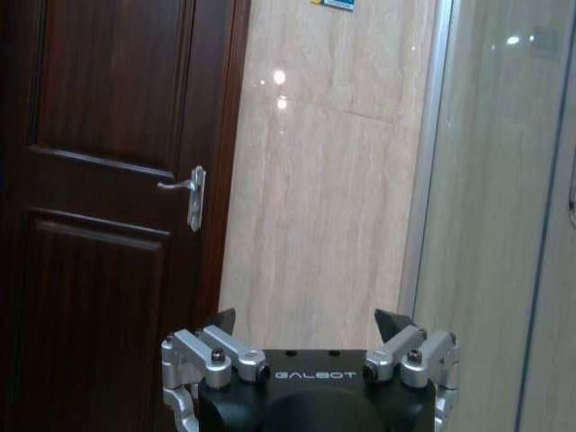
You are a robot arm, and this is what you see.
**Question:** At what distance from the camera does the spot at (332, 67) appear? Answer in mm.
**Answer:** 770 millimetres

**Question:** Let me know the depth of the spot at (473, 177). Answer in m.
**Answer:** 0.663 metres

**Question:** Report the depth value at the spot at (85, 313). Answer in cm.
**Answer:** 88.9 centimetres

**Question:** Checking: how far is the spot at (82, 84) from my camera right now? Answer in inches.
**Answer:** 33.8 inches

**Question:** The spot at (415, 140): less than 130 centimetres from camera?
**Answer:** Yes

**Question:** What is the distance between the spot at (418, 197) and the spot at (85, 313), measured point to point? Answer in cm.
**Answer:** 101.8 centimetres

